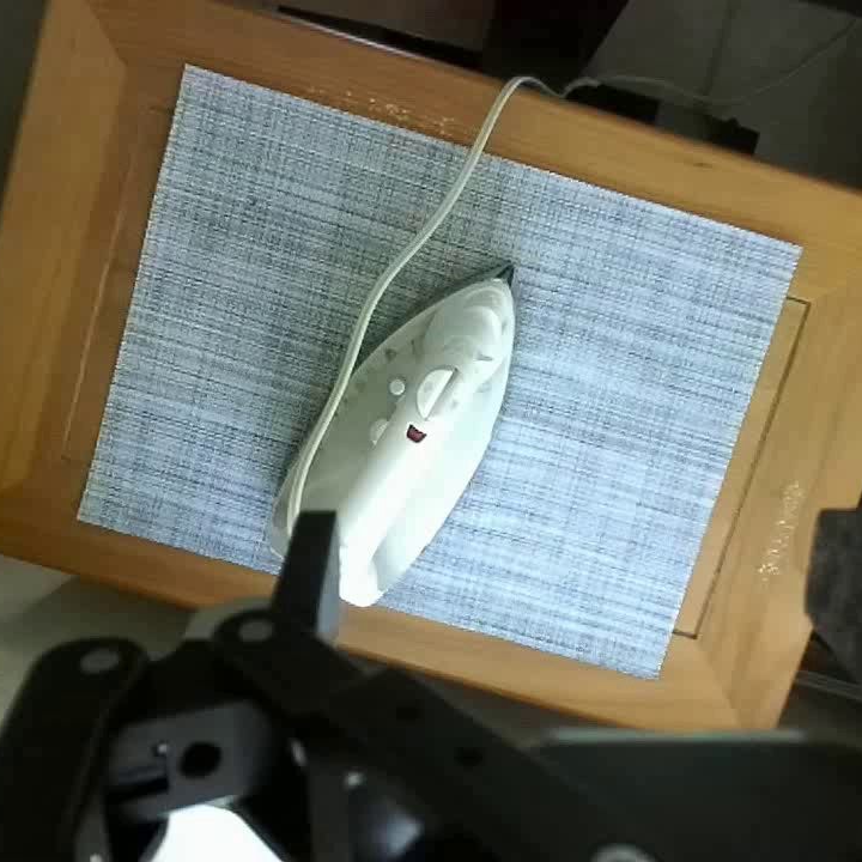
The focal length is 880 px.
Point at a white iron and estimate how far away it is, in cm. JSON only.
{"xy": [408, 435], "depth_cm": 51.5}
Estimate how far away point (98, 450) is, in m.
0.65
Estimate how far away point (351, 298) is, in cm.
62.9
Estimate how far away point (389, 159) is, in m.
0.61
